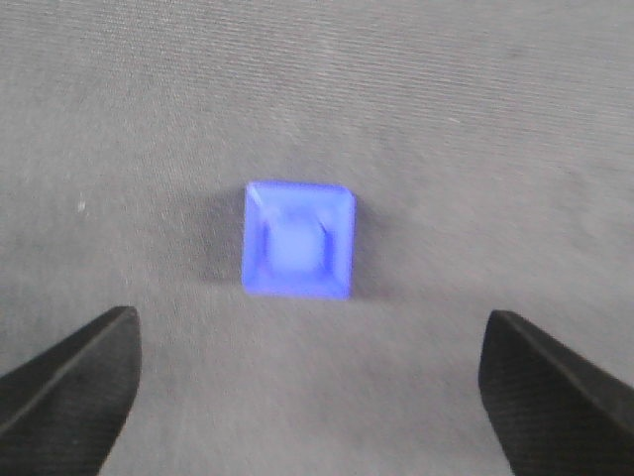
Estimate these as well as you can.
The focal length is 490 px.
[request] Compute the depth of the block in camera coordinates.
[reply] 185 mm
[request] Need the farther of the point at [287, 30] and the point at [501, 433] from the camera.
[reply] the point at [287, 30]
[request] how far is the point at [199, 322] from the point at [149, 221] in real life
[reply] 63 mm
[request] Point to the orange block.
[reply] no orange block visible
